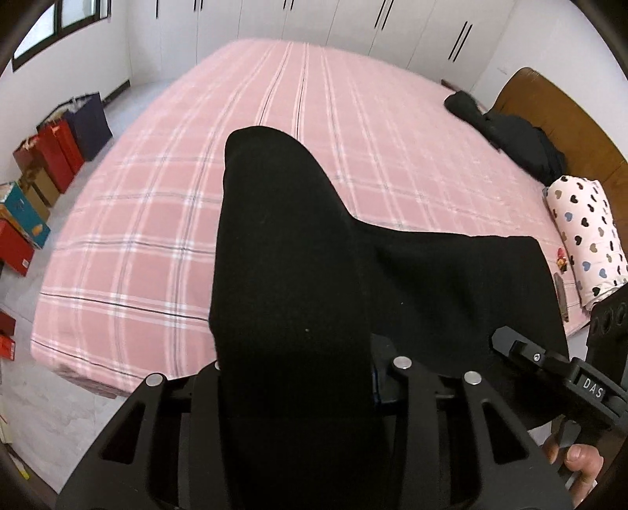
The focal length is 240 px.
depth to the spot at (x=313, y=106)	50.1 cm.
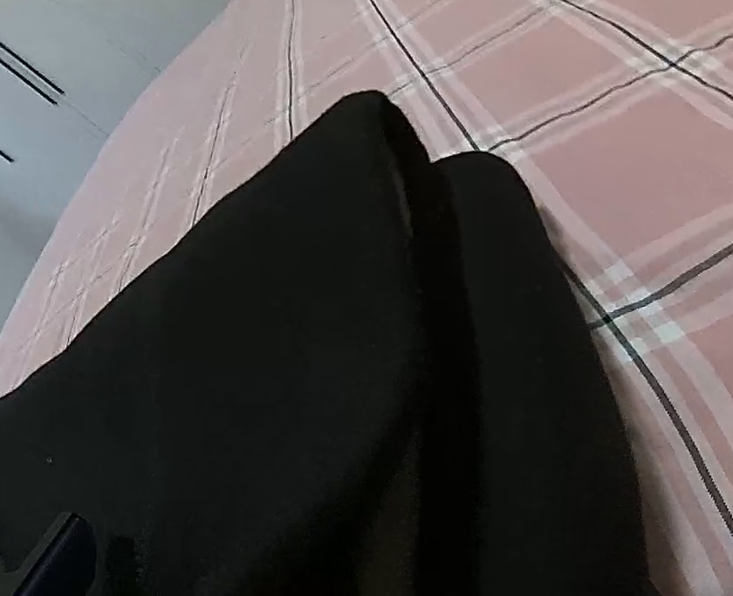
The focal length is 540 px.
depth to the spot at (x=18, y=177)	192.9 cm.
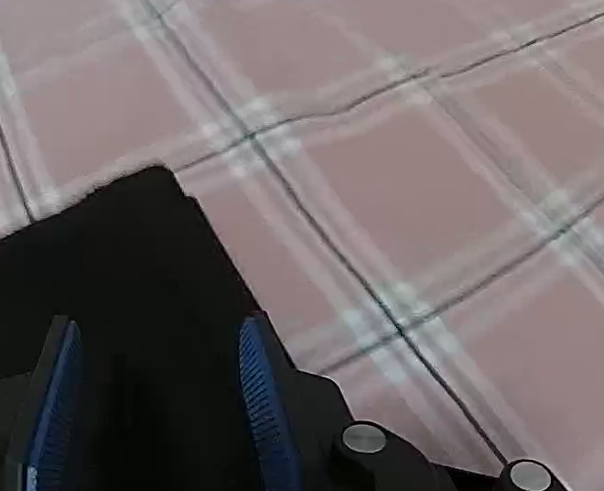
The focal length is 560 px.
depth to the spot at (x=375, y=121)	20.8 cm.
